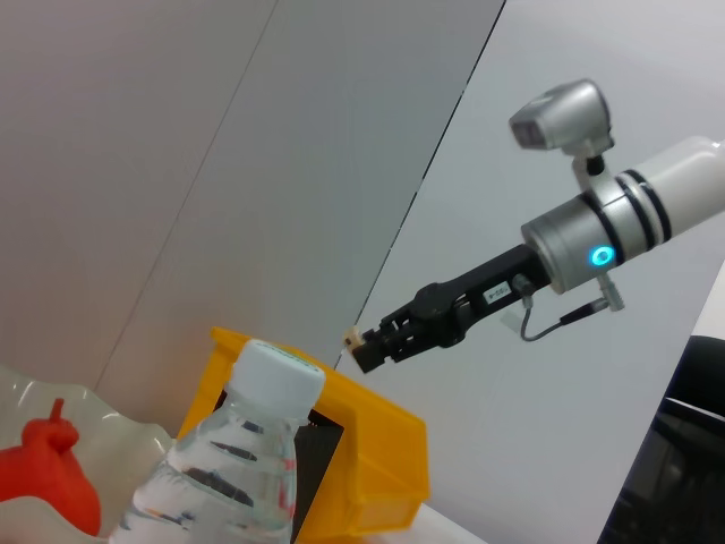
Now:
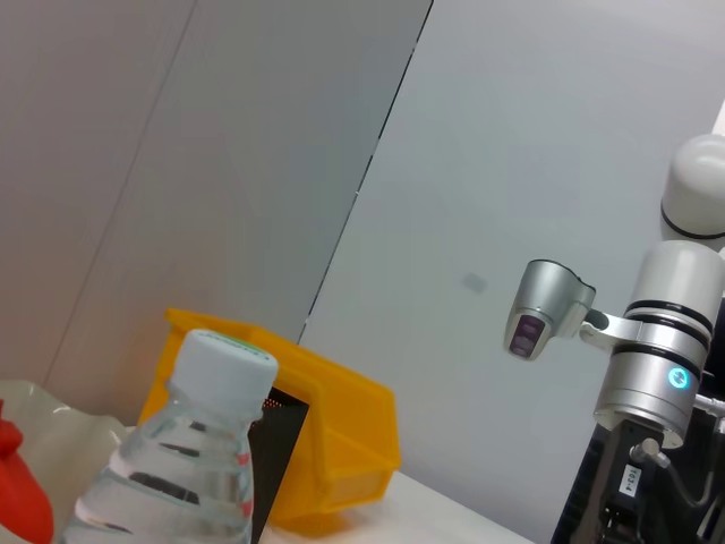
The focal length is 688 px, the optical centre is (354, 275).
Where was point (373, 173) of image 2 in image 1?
[418, 208]
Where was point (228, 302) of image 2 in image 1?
[270, 323]
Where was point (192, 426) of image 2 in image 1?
[244, 426]
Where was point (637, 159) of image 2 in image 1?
hidden
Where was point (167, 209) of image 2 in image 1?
[220, 231]
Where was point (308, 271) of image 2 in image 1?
[349, 299]
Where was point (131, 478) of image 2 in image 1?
[186, 473]
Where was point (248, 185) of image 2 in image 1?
[297, 212]
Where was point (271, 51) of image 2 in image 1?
[328, 87]
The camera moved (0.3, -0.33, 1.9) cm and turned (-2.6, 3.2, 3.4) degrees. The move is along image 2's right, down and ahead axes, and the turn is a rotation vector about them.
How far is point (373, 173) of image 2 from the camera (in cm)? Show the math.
Match in image 1: (418, 208)
Lens distortion: small
Corrected for the turn = (418, 208) rotated by (2.6, -3.2, -3.4) degrees = (375, 174)
Parallax in x = 375 − 373 = 2 px, too small to triangulate
Depth ≈ 95.6 cm
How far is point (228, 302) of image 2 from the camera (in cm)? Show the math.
Match in image 1: (270, 323)
Lens distortion: small
Corrected for the turn = (270, 323) rotated by (2.6, -3.2, -3.4) degrees = (233, 298)
Parallax in x = 233 − 228 = 5 px, too small to triangulate
Depth ≈ 78.3 cm
